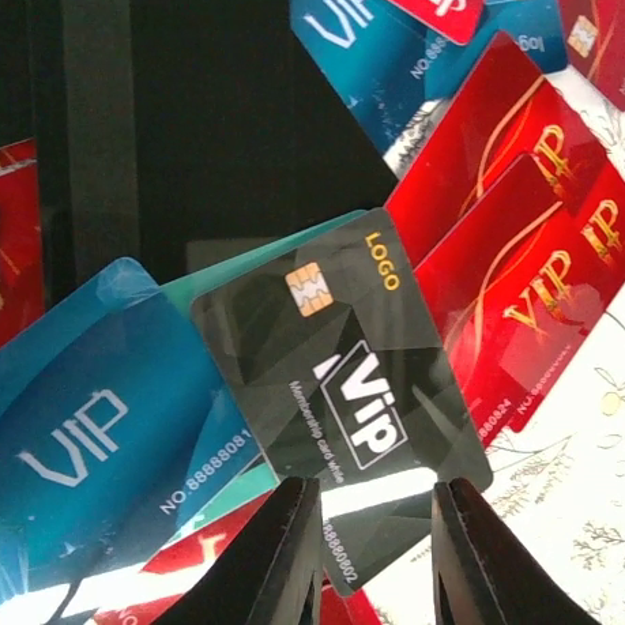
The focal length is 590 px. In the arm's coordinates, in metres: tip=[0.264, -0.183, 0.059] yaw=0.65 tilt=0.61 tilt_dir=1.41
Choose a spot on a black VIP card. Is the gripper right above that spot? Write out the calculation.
Black VIP card: pixel (341, 360)
Going straight down, the gripper lands at: (286, 438)
Offset right in the picture ≈ 0.014 m
Offset up in the picture ≈ 0.018 m
Picture right, in the arm's axes = (cos(yaw), sin(yaw)) = (cos(0.65), sin(0.65)) = (0.796, 0.605)
Picture up, in the arm's axes = (-sin(yaw), cos(yaw)) = (-0.605, 0.796)
Move = offset right × picture right + offset up × picture up = 0.014 × (0.796, 0.605) + 0.018 × (-0.605, 0.796) = (0.000, 0.023) m
Target = tip + move = (0.264, -0.183) + (0.000, 0.023) = (0.264, -0.160) m
Distance to move = √(0.000² + 0.023²) = 0.023 m
Lined up (within 0.02 m)? 0.023 ≥ 0.02, so no
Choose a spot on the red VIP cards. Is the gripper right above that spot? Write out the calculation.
Red VIP cards: pixel (531, 244)
Going straight down, the gripper lands at: (286, 438)
Offset right in the picture ≈ 0.075 m
Offset up in the picture ≈ 0.047 m
Picture right, in the arm's axes = (cos(yaw), sin(yaw)) = (cos(0.65), sin(0.65)) = (0.796, 0.605)
Picture up, in the arm's axes = (-sin(yaw), cos(yaw)) = (-0.605, 0.796)
Move = offset right × picture right + offset up × picture up = 0.075 × (0.796, 0.605) + 0.047 × (-0.605, 0.796) = (0.031, 0.083) m
Target = tip + move = (0.264, -0.183) + (0.031, 0.083) = (0.295, -0.100) m
Distance to move = √(0.031² + 0.083²) = 0.089 m
Lined up (within 0.02 m)? 0.089 ≥ 0.02, so no
